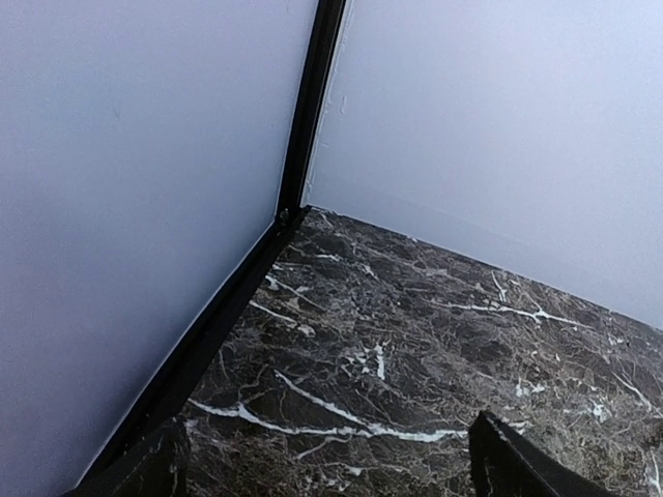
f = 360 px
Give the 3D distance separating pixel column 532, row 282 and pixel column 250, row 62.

around 48.7 centimetres

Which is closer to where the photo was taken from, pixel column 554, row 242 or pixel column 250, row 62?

pixel column 250, row 62

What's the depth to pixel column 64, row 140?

around 12.1 centimetres

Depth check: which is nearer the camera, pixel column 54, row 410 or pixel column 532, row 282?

pixel column 54, row 410

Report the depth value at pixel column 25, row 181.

around 10.5 centimetres

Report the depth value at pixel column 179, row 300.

around 28.1 centimetres

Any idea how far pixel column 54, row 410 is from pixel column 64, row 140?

around 14.1 centimetres

